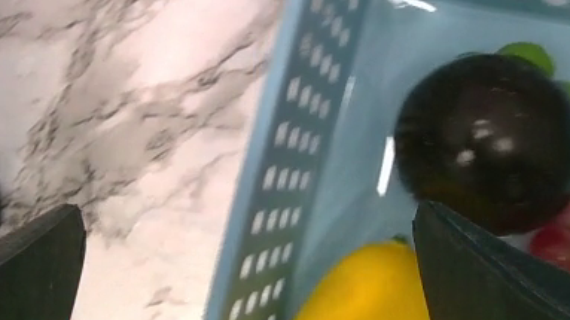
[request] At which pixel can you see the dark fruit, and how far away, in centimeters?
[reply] (488, 140), 18 centimeters
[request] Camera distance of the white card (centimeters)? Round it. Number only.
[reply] White card not found.
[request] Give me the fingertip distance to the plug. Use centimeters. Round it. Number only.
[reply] Not in frame.
